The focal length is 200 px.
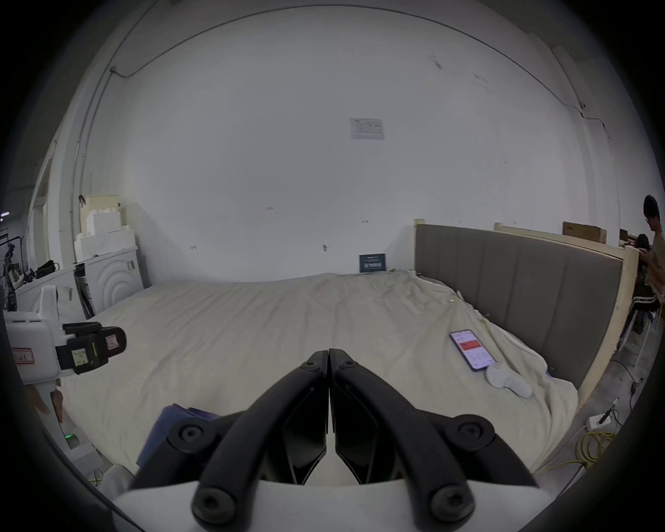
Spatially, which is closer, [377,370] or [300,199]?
[377,370]

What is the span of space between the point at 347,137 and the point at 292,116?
39.9 centimetres

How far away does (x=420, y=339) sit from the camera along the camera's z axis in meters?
0.510

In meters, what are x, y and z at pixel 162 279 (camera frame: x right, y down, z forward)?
(-1.440, 0.111, 1.253)

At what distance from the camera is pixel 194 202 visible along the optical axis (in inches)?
44.86

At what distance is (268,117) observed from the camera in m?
1.033

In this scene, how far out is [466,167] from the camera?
45.28 inches

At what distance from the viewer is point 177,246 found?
120.5 centimetres

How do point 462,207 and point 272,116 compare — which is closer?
point 272,116

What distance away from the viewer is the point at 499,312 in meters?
0.453

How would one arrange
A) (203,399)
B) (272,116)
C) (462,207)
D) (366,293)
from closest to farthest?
(203,399) < (366,293) < (272,116) < (462,207)

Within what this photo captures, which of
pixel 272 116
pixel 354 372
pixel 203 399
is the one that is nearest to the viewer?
pixel 354 372

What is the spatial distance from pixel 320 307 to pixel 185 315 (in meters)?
0.615

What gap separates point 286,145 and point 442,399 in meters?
1.420

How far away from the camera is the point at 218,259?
124.0 centimetres

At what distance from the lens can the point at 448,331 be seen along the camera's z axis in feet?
1.686

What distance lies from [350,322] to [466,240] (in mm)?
537

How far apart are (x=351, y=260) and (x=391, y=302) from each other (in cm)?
55.7

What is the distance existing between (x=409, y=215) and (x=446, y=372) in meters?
1.067

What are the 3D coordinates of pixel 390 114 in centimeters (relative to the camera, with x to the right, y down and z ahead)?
(40.1, -104.8, 106.0)

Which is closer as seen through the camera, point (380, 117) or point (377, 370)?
point (377, 370)

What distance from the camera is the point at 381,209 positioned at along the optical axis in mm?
1215

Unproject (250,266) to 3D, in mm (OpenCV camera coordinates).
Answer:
(-553, 0, 1260)
